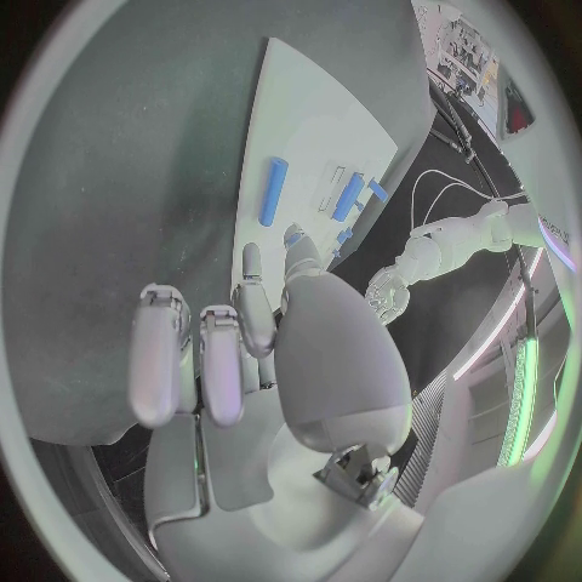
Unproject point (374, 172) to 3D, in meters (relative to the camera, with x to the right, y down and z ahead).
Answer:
(0.182, -0.193, 0.275)

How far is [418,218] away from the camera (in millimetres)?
573

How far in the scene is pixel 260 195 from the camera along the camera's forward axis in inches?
5.43

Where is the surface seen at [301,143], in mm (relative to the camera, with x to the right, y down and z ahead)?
(15, -106, 125)

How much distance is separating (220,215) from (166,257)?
0.052 m

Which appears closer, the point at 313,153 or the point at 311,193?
the point at 313,153

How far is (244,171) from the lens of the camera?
11.1cm

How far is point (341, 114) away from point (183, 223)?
17.0 cm

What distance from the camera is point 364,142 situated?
18.5 cm

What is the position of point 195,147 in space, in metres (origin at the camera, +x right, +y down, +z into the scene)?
(-0.053, -0.068, 0.075)

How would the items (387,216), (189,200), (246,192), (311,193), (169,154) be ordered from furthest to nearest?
(387,216) → (311,193) → (246,192) → (189,200) → (169,154)

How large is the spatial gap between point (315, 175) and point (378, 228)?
73.5 cm

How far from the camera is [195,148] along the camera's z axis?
7.5 cm

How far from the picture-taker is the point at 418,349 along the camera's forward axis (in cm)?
86.8

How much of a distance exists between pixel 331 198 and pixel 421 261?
1.047ft

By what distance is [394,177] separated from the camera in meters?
0.438

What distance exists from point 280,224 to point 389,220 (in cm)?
74.1

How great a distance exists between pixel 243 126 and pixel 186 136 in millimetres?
39

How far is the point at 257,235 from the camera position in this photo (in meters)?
0.175

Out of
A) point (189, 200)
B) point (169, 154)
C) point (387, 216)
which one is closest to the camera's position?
point (169, 154)

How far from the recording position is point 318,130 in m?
0.125

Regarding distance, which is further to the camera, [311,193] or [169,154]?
[311,193]

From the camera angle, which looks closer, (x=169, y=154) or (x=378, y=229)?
(x=169, y=154)
